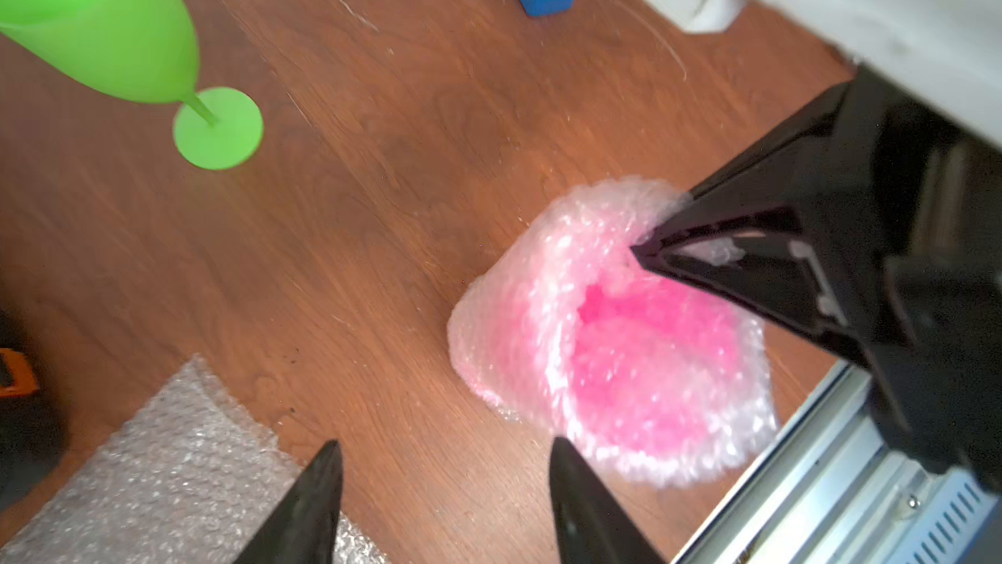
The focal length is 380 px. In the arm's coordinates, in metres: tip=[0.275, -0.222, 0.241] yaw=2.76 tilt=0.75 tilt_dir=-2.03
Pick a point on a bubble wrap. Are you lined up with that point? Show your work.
Bubble wrap: at (180, 487)
Spot straight below the gripper: (430, 381)
Gap right in the picture: about -0.182 m
Gap up in the picture: about -0.068 m
Picture right, in the arm's axes = (cos(yaw), sin(yaw)) = (cos(2.76), sin(2.76)) = (-0.928, 0.372)
Picture up, in the arm's axes = (-sin(yaw), cos(yaw)) = (-0.372, -0.928)
Move = gap right * picture right + gap up * picture up = -0.182 * (-0.928, 0.372) + (-0.068) * (-0.372, -0.928) = (0.194, -0.005) m
New position = tip + move = (0.275, -0.222) + (0.194, -0.005) = (0.469, -0.227) m
Length of the move = sqrt(0.194^2 + (-0.005)^2) = 0.194 m
Lined up (within 0.02 m)? 0.194 >= 0.02, so no
